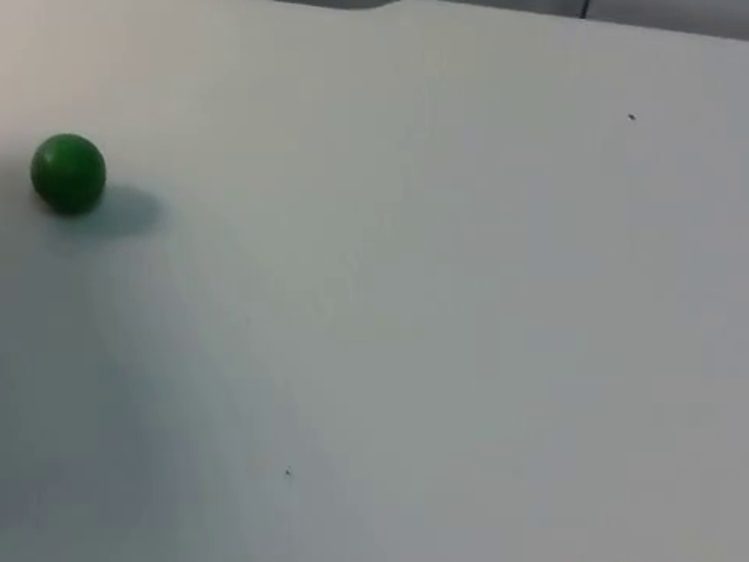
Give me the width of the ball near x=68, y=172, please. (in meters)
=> 0.042 meters.
